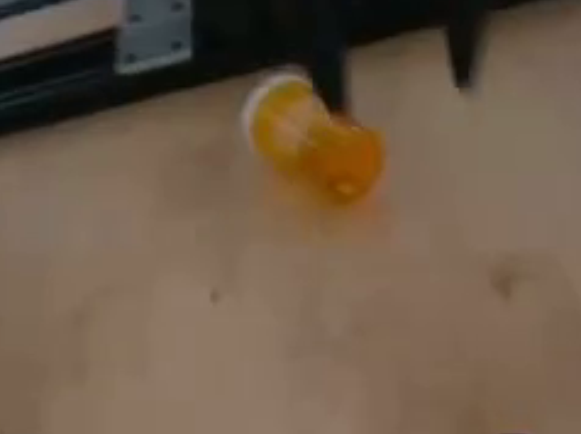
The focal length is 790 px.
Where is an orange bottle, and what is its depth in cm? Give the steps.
Pixel: (318, 145)
Endpoints: (251, 92), (372, 187)
Apparent size = sqrt((372 - 251)**2 + (187 - 92)**2) = 154 px
Actual size ~ 7.9 cm
Distance from the camera = focal length * actual size / apparent size = 790 * 7.9 / 154 = 40.5 cm
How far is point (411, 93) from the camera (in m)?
0.449
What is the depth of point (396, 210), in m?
0.390
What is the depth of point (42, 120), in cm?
52.7
